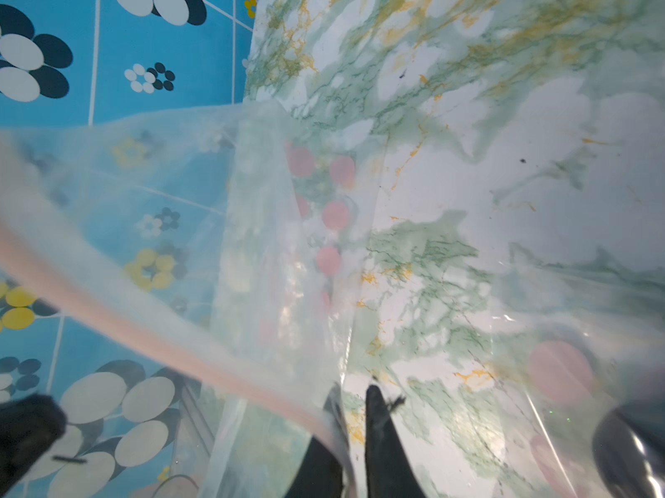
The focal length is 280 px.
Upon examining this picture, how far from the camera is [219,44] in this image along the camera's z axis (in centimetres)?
47.5

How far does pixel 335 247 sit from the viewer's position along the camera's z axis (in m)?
0.273

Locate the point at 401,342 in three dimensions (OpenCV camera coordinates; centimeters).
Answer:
(5.4, 6.7, 21.3)

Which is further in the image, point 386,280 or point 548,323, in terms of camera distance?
point 386,280

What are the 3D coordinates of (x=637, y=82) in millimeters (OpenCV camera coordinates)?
(151, -77, 129)

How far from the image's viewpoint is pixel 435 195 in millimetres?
201

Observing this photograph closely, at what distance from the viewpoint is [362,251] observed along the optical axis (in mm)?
248

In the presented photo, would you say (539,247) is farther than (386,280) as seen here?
No

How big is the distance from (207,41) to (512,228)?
0.533m

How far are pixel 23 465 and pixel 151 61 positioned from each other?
1.601 ft

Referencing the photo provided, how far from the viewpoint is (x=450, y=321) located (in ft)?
0.614

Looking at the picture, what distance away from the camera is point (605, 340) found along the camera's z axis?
132 mm

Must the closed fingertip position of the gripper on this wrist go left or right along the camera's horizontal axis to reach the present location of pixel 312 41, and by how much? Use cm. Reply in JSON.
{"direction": "left", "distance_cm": 2.9}

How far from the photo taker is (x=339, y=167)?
277 mm

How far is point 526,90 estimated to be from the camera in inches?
6.44

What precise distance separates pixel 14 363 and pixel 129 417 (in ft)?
0.601

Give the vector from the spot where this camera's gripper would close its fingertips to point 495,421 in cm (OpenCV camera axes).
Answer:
(9.2, 4.7, 6.8)

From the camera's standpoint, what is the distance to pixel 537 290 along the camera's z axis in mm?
153

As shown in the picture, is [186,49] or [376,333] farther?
[186,49]

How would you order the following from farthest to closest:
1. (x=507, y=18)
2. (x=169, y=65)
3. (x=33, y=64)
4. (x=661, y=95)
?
1. (x=169, y=65)
2. (x=33, y=64)
3. (x=507, y=18)
4. (x=661, y=95)

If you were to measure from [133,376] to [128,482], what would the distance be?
7.82 inches

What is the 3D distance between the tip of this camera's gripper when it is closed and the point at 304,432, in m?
0.227

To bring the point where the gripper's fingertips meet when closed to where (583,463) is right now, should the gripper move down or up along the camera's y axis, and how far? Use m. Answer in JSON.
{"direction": "down", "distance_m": 0.052}

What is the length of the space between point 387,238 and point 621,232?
0.453 ft

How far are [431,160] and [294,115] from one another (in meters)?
0.205

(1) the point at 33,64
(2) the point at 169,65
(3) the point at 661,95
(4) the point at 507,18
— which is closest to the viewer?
(3) the point at 661,95

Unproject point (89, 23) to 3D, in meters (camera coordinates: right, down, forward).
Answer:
(-0.318, -0.277, 0.377)
